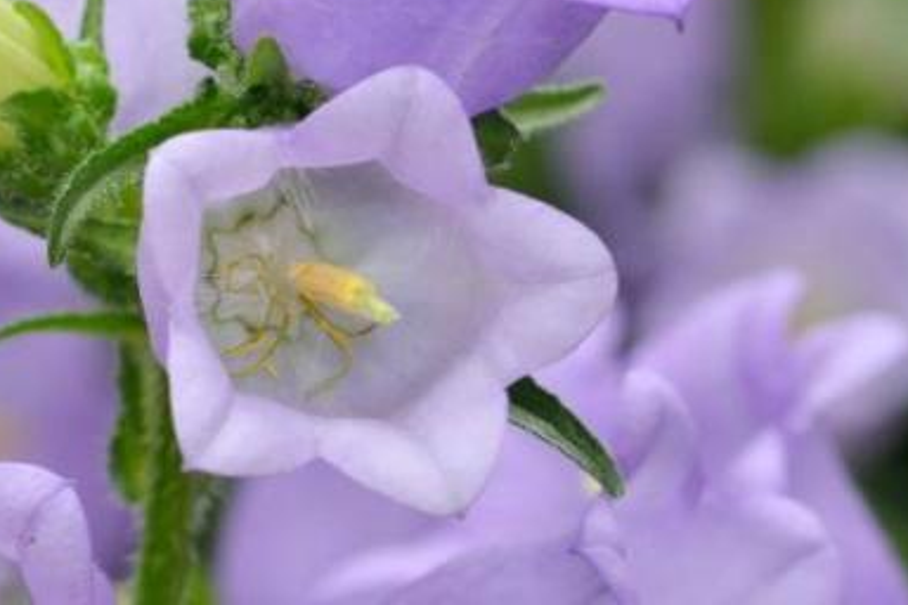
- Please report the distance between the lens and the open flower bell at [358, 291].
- Around 48 cm.
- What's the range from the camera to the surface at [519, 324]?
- Around 46 cm.
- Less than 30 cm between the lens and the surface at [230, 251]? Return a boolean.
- False
